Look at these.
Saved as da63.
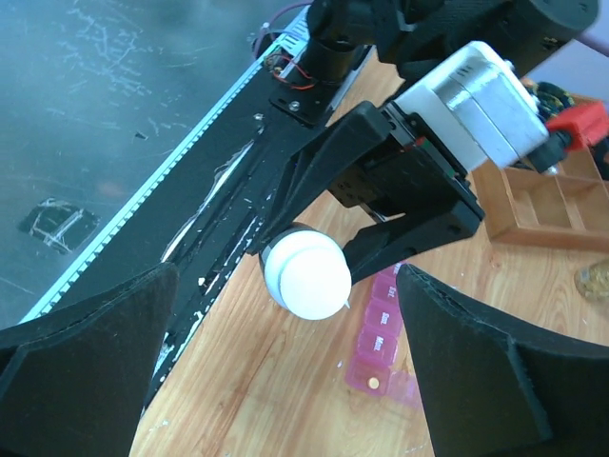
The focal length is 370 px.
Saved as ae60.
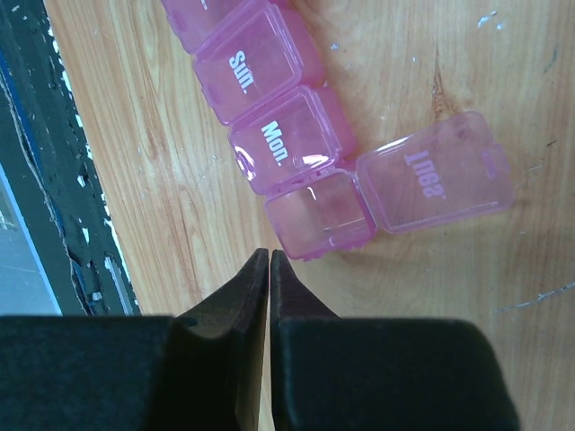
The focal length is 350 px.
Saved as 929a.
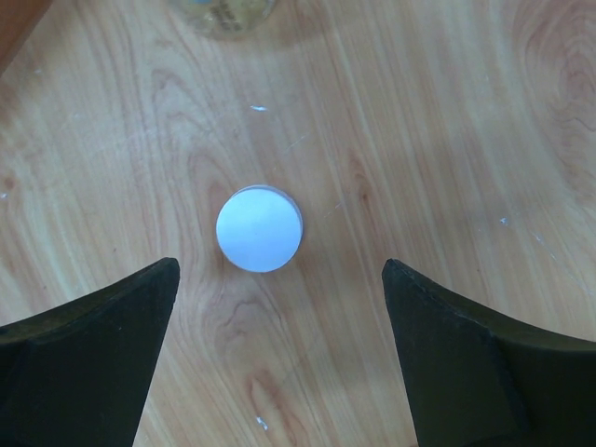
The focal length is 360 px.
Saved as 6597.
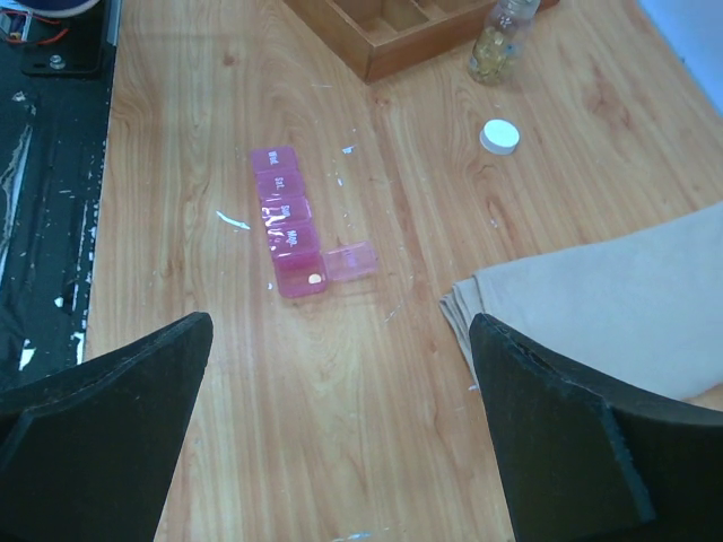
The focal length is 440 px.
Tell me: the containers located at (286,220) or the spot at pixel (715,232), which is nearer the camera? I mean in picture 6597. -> Should be the containers located at (286,220).
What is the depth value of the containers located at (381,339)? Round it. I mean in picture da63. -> Looks like 36 cm.
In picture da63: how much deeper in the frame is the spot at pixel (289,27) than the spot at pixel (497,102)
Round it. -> The spot at pixel (289,27) is 41 cm farther back.
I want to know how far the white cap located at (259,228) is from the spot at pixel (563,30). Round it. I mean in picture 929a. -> Roughly 15 cm in a straight line.
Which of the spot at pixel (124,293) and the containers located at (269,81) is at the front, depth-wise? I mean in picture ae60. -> Pretty sure it's the containers located at (269,81).
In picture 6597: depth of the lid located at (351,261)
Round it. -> The lid located at (351,261) sits about 35 cm away.
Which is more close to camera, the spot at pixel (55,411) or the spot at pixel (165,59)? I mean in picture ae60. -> The spot at pixel (55,411) is nearer.
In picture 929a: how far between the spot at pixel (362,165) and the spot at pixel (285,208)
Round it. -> Just about 4 cm.
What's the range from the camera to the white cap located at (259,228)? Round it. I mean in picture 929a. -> Estimated at 16 cm.
